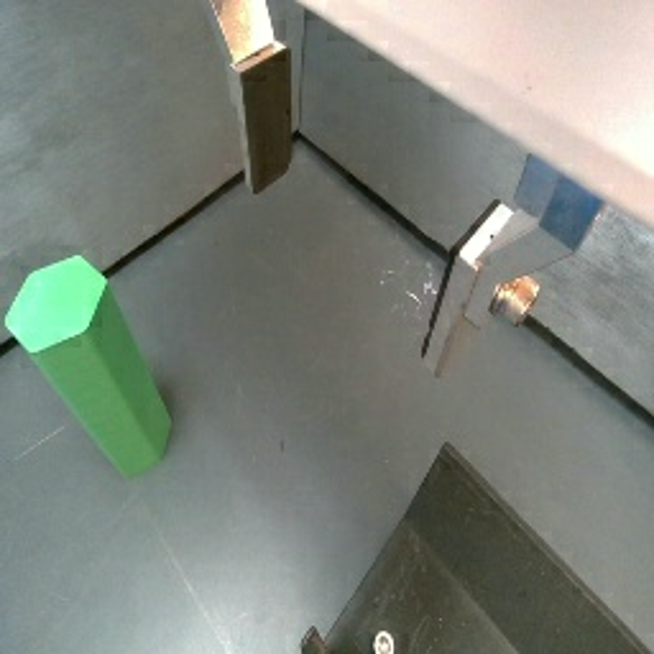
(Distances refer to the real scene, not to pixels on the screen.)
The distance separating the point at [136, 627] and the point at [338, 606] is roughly four inches.
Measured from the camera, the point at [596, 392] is eleven inches away.
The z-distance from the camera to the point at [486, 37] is three inches.
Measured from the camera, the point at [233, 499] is nine inches away.
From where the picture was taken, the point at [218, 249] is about thirteen inches away.
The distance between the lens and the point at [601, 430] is ten inches.
